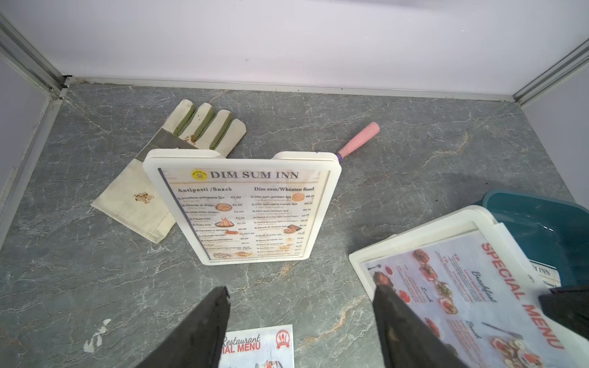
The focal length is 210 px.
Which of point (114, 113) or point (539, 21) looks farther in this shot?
point (539, 21)

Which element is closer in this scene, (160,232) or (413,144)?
(160,232)

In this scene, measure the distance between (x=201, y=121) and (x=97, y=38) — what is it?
0.763 ft

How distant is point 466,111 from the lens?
1.834ft

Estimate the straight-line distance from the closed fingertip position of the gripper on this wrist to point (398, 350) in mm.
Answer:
43

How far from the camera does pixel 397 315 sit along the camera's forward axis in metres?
0.075

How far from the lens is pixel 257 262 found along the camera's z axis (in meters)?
0.342

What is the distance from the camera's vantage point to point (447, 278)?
0.701 ft

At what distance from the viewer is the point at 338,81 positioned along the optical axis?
20.20 inches

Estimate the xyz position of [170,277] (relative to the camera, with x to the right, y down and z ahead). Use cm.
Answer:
(-19.5, 13.9, 31.7)

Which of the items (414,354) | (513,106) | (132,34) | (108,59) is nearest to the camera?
(414,354)

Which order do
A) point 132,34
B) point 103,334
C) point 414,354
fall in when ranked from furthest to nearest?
point 132,34
point 103,334
point 414,354

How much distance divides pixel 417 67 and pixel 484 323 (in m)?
0.509

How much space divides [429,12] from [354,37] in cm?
14.3

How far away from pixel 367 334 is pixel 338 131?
1.192 feet

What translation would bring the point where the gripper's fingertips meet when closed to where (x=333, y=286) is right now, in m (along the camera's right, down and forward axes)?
(0.061, 0.114, 0.249)

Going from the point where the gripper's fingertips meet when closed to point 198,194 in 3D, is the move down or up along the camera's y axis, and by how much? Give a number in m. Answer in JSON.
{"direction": "up", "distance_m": 0.039}

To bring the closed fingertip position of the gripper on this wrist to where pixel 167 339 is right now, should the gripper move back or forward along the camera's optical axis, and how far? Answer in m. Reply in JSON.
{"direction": "back", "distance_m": 0.031}

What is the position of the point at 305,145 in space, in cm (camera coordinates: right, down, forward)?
(1.7, -7.2, 44.4)

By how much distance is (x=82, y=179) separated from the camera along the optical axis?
0.355m

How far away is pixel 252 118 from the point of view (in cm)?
45.3

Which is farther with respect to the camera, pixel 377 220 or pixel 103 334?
pixel 377 220

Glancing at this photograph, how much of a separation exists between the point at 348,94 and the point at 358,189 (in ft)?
0.789

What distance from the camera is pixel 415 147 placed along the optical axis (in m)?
0.485

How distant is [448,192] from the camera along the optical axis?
0.450 m

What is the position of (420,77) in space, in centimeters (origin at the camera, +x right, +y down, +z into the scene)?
(31.7, -25.1, 53.1)

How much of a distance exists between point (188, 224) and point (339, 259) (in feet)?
0.819
